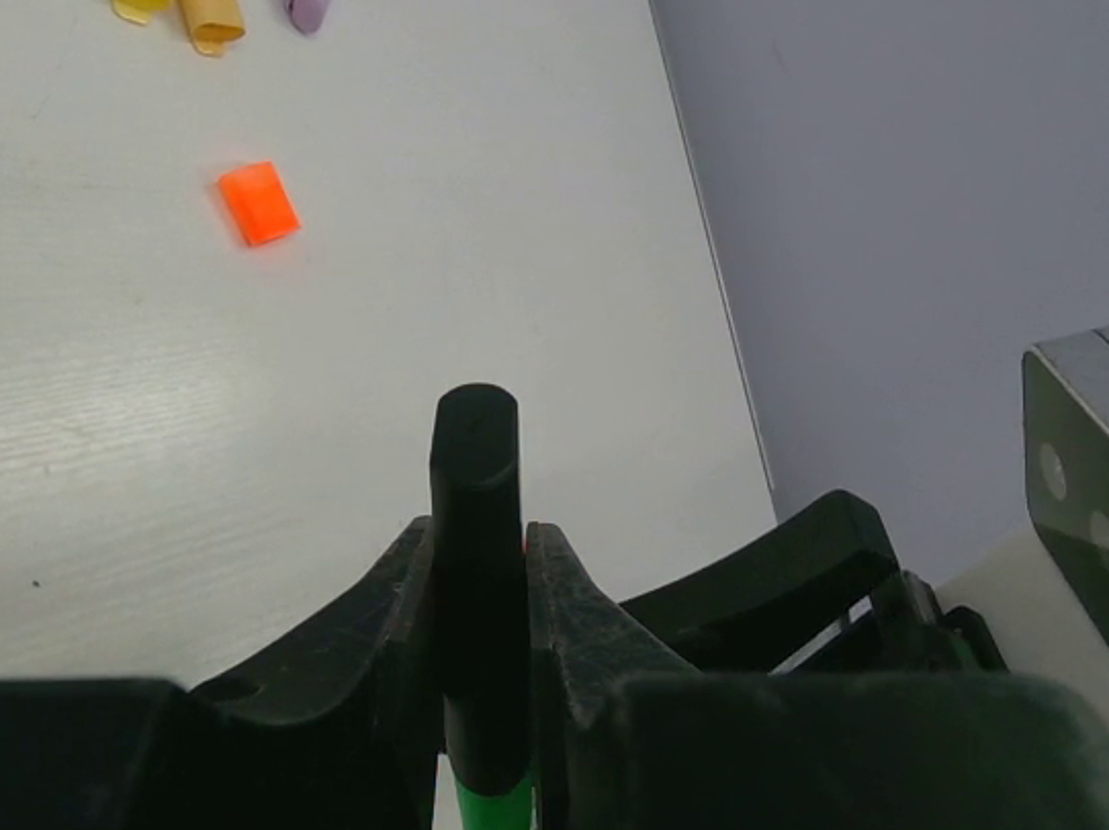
Operator: To pick up the orange cap, how wide is it across?
Robot: Around 23 mm.
